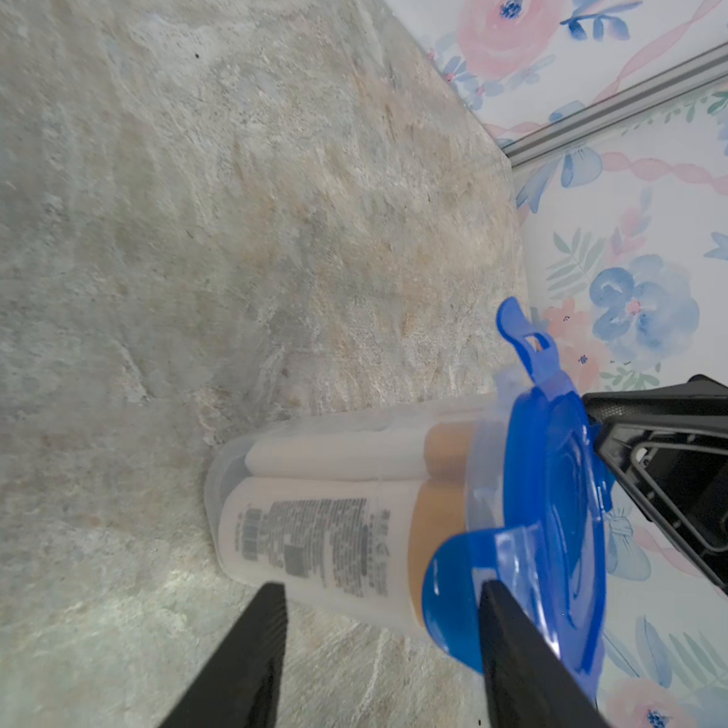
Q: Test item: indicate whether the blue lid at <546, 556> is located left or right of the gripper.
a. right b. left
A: a. right
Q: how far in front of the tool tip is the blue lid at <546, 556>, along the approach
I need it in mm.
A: 7 millimetres
